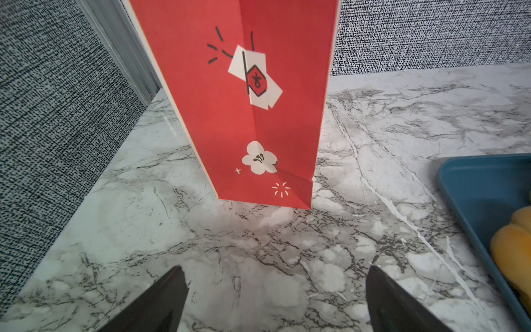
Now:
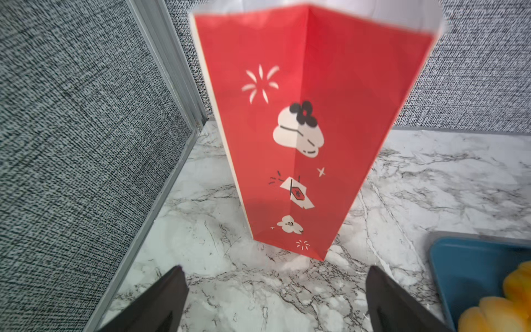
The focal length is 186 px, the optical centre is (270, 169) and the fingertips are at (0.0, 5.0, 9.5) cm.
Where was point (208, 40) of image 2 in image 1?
out of view
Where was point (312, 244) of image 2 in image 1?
[293, 186]
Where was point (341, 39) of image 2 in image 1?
out of view
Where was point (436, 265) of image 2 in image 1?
[449, 189]
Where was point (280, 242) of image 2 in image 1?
[253, 194]
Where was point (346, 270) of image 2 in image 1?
[341, 215]
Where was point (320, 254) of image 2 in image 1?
[305, 198]
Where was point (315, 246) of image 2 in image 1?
[297, 187]
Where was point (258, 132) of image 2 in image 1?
out of view
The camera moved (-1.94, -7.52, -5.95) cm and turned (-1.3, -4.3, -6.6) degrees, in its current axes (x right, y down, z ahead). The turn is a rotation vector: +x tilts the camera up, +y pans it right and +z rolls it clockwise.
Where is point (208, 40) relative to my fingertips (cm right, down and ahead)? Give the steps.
Match in image 1: out of view, so can't triangulate
Depth by eye ~ 8.0 cm
Right of the camera ~ -2.7 cm
Down from the camera ~ -5.2 cm
From the fingertips = (right, down, depth) - fingertips = (-2.7, -5.2, 8.0) - (0.0, 5.0, 9.5) = (-2.7, -10.2, -1.5) cm
If I closed now, would that point be between the fingertips? no
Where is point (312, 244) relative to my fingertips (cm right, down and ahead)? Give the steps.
Match in image 1: (293, 186)
Lens distortion: small
Corrected for the turn = (293, 186) rotated by (1.3, 4.3, 6.6) degrees = (305, 185)
Parallax in y = 185 - 244 = -59 px
Pixels from centre = 185 - 169 = 16 px
Depth = (focal length * move down - pixels from centre * move ahead) / parallax = (186 * (-7.52) - 16 * (-5.95)) / (-59) = (-1398.72 - (-95.2)) / (-59) = -1303.52 / (-59) = 22.1 cm
Right of the camera ~ 4.9 cm
Down from the camera ~ 8.4 cm
From the fingertips = (right, down, depth) - fingertips = (4.9, 8.4, 22.1) - (0.0, 5.0, 9.5) = (4.9, 3.4, 12.6) cm
If I closed now, would that point be between the fingertips? no
